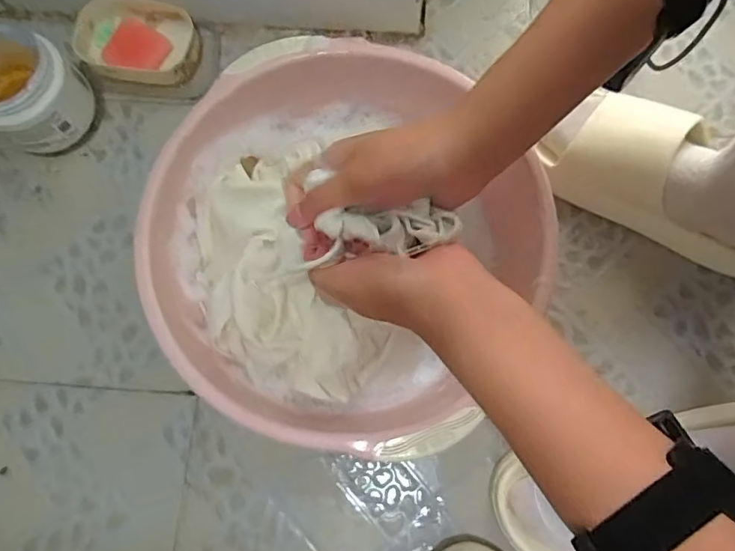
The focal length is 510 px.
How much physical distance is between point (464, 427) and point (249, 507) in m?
0.234

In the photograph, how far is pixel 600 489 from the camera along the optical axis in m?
0.202

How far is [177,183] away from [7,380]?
272 mm

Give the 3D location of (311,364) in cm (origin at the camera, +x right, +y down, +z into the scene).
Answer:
(-4.0, 6.5, 37.3)

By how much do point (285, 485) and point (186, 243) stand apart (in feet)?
0.756

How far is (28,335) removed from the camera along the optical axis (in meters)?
0.510

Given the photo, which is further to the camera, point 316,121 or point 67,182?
point 67,182

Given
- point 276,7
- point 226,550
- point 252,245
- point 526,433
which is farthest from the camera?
point 276,7

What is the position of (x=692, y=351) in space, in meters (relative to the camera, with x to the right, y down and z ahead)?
(0.308, 0.072, 0.465)

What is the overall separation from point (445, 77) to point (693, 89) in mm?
319

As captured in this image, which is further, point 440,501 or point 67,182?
point 67,182

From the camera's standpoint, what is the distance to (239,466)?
1.521 ft

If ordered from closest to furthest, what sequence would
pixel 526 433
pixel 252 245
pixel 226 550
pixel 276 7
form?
1. pixel 526 433
2. pixel 252 245
3. pixel 226 550
4. pixel 276 7

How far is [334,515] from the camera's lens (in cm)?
45.1

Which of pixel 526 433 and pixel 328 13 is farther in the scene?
pixel 328 13

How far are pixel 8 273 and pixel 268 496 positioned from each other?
0.341m

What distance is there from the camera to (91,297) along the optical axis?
51.5 centimetres

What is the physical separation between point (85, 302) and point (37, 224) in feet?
0.333

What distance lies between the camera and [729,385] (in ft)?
1.493

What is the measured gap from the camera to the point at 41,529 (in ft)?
1.506

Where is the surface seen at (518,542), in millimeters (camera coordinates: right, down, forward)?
(126, 223, 410)

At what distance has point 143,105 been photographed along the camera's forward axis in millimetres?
571

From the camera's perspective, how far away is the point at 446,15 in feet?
1.920
